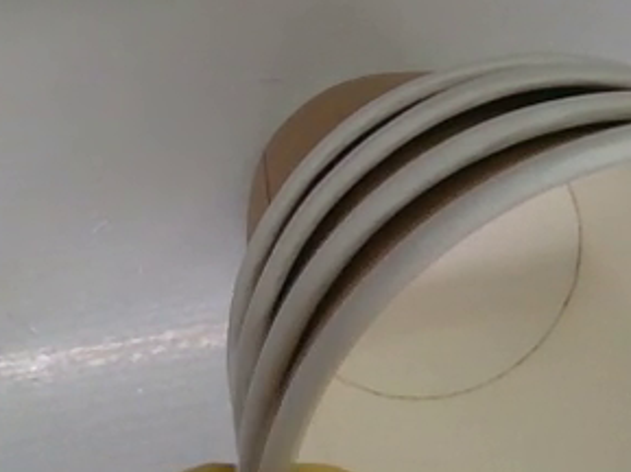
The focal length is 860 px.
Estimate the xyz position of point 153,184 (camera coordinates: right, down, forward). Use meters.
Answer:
(-0.040, -0.013, 0.207)

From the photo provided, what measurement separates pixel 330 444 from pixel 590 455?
4.3cm

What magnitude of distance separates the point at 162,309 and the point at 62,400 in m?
0.036

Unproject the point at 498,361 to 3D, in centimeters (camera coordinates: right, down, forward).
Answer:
(3.5, 2.4, 17.2)

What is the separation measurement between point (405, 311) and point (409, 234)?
0.094 meters

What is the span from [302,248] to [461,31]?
12.2 cm

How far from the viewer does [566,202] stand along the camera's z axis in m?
0.166

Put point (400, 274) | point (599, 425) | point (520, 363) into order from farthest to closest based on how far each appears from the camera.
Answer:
point (520, 363) > point (599, 425) > point (400, 274)

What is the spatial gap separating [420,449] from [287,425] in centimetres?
8.2

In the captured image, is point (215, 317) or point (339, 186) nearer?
point (339, 186)

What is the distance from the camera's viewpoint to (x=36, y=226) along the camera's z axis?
205 mm

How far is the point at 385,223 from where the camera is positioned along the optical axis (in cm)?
9.1

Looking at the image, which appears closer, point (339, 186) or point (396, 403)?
point (339, 186)

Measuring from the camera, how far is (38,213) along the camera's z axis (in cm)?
20.4

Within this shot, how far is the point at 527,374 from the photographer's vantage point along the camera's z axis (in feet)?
0.553

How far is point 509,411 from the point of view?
6.46 inches

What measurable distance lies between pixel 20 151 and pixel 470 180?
0.465ft

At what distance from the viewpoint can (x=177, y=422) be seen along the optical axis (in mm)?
226

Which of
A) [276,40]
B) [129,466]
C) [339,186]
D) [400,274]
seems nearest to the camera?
[400,274]

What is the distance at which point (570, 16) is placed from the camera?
0.704 ft

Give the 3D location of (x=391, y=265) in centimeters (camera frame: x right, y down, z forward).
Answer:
(0.7, 0.3, 7.9)

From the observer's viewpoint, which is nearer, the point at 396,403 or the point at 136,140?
the point at 396,403

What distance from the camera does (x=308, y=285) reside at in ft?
0.298
